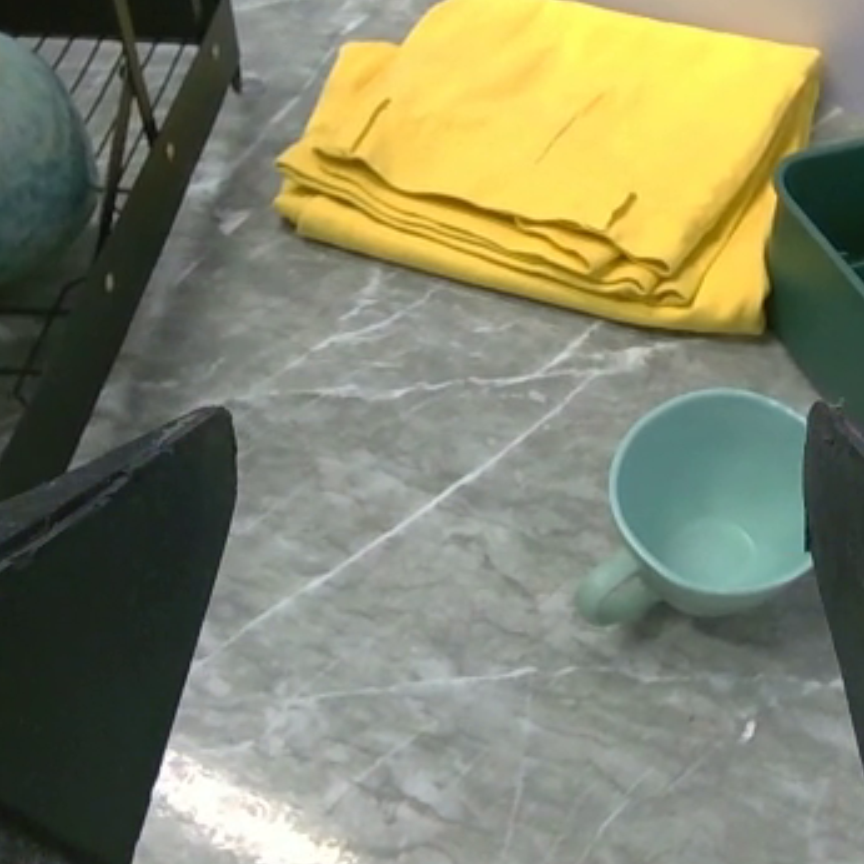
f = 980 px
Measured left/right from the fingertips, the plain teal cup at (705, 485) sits 7 cm right.
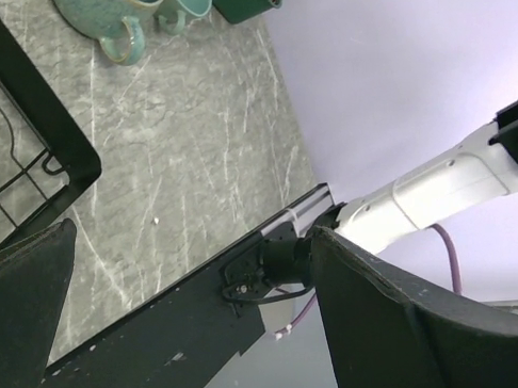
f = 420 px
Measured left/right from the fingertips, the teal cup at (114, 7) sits 9 cm left.
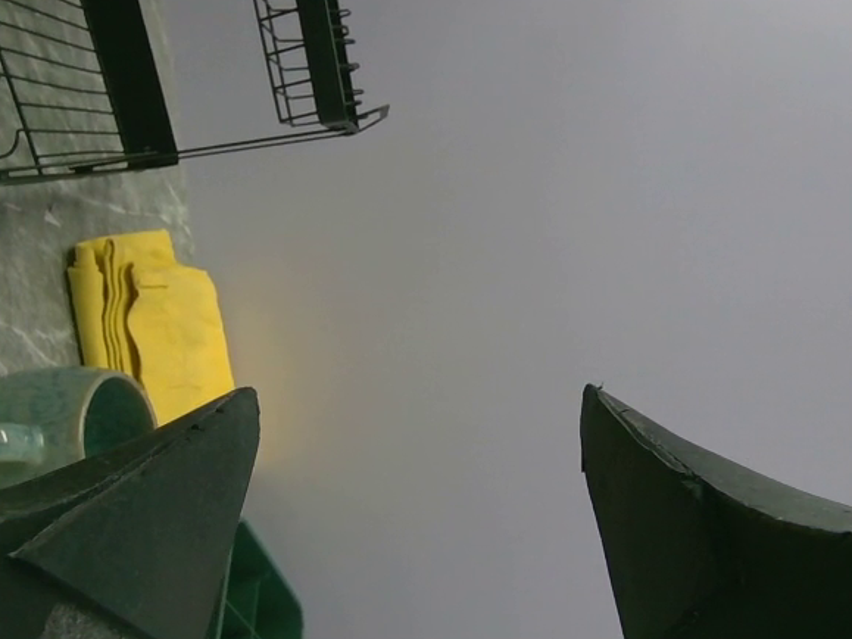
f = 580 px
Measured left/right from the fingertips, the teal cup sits 21 cm left.
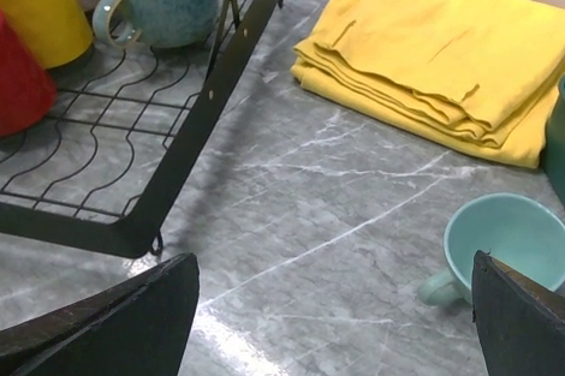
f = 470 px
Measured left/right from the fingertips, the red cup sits 29 cm left.
